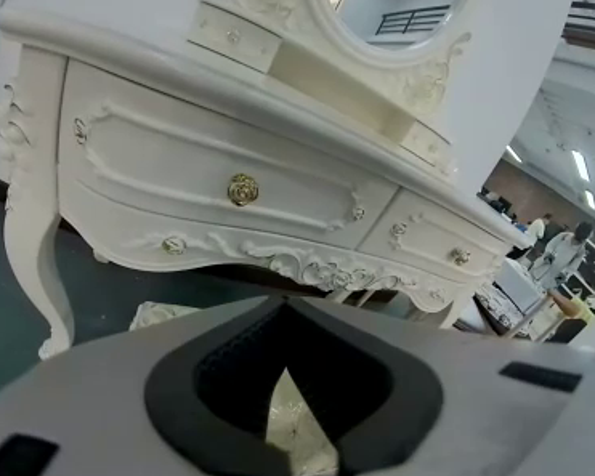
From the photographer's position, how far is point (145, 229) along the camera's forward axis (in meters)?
0.236

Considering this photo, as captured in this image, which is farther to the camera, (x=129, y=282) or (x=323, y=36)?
(x=129, y=282)

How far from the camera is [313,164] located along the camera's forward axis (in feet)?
0.796

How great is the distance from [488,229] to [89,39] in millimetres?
598

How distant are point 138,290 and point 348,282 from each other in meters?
0.706

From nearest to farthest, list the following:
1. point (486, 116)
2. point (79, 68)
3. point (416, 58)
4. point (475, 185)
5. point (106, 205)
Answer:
point (79, 68) → point (106, 205) → point (416, 58) → point (486, 116) → point (475, 185)

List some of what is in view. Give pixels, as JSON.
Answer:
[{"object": "seat", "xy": [297, 420]}]

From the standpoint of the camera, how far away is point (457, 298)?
0.577 metres

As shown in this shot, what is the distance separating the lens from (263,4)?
0.368 meters

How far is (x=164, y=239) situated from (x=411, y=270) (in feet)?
1.291

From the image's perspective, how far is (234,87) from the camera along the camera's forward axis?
15.6 centimetres

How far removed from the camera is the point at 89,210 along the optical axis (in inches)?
8.40

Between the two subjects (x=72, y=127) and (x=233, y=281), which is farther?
(x=233, y=281)

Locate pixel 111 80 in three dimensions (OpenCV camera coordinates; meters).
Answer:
(-0.152, -0.120, 0.137)

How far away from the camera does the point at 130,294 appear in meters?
0.713

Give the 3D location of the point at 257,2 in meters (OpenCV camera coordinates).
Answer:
(-0.083, -0.501, 0.363)

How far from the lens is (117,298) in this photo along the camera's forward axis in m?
0.677

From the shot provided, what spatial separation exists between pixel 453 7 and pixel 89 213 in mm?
963
